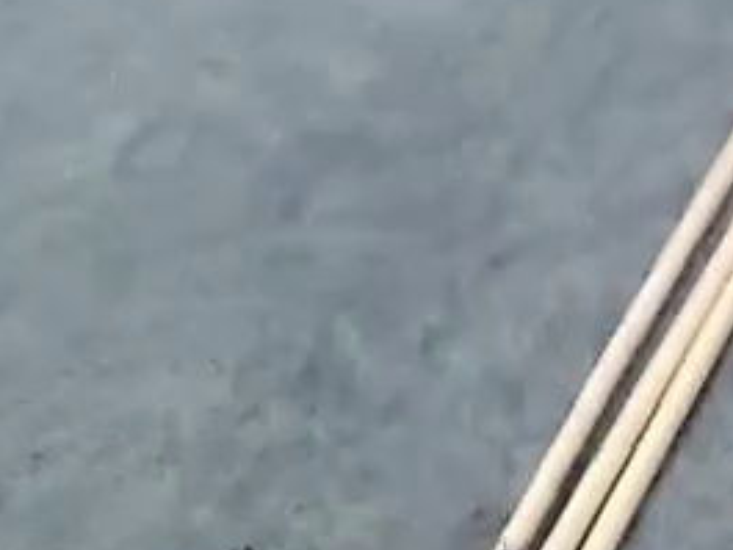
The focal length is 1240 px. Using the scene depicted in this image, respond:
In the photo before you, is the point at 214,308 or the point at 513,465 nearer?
the point at 513,465

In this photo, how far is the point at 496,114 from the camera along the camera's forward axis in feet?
1.085

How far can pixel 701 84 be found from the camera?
12.39 inches

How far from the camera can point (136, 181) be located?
36.0cm

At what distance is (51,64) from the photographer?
40.5 cm

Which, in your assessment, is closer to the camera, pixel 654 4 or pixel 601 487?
pixel 601 487

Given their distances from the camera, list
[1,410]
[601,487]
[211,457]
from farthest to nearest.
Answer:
[1,410]
[211,457]
[601,487]

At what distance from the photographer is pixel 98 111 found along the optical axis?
385 millimetres

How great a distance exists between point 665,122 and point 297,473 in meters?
0.125

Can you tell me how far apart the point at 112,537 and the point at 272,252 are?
8.5cm

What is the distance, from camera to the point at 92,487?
0.977ft

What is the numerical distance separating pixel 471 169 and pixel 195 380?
0.290ft

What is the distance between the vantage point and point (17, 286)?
1.149ft

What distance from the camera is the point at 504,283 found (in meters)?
0.295

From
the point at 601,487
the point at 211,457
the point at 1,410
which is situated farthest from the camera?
the point at 1,410

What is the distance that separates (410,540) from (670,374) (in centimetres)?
6.5

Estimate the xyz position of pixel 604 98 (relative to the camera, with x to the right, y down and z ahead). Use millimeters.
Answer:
(61, -45, 322)

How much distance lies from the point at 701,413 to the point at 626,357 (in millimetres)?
21

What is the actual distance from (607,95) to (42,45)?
192 millimetres

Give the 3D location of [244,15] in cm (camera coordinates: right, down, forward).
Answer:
(-3.7, -8.0, 39.0)

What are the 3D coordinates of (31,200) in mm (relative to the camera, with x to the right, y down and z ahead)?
(-99, -22, 370)

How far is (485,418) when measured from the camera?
273 millimetres
